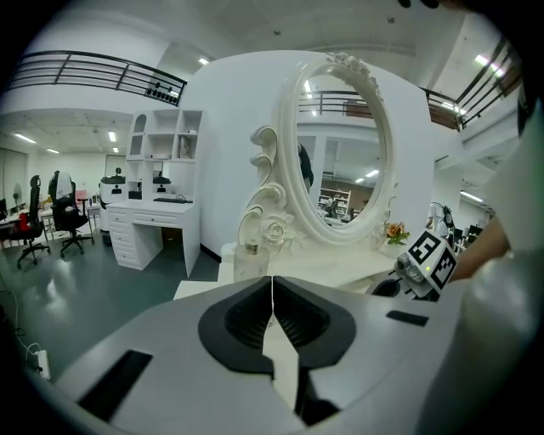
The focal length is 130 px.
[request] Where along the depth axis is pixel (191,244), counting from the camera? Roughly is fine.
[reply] 53 in
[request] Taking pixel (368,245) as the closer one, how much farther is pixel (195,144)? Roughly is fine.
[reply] 35 in
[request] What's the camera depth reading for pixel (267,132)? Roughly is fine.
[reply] 10 in
